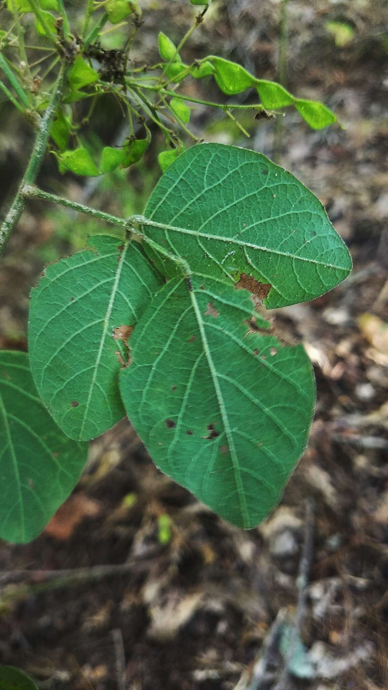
To grasp the sunlit bright green leaflet at pixel (217,398), what opening width is needed, in inches? Round it. -> ~2 inches
Depth to the leaf midrib at pixel (221,410), please. Use inches. Round it. -> ~6 inches
Longest visible extent of the leaf midrib at pixel (221,410), in inches? Round it. -> ~2 inches
